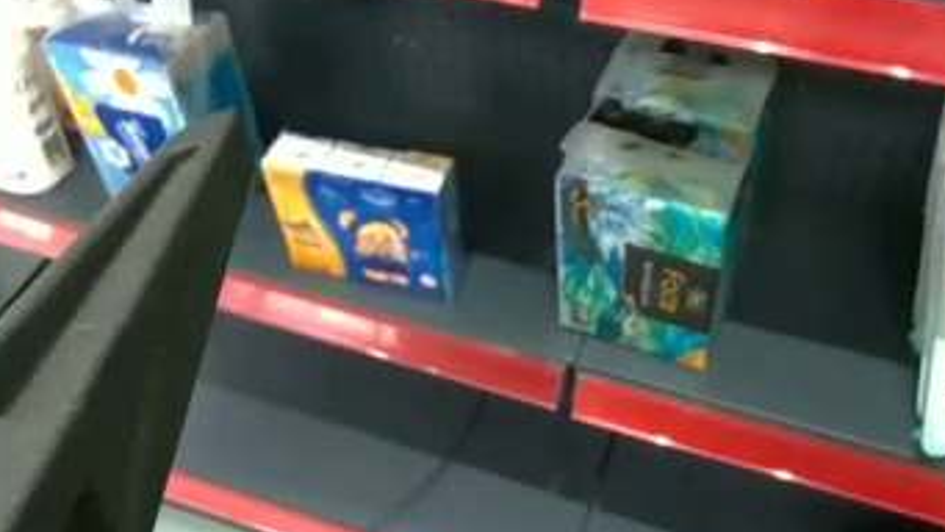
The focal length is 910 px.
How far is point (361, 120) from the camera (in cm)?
102.2
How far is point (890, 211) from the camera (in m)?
0.901
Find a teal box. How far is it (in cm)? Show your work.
Pixel: (145, 76)
Endpoints: (76, 112), (237, 62)
Apparent size = √((237 − 76)² + (112 − 62)²) = 169 px
Real size ≈ 14.7 cm
Distance = focal length × real size / apparent size = 910 × 14.7 / 169 = 79.2 cm
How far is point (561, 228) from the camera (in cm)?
70.2
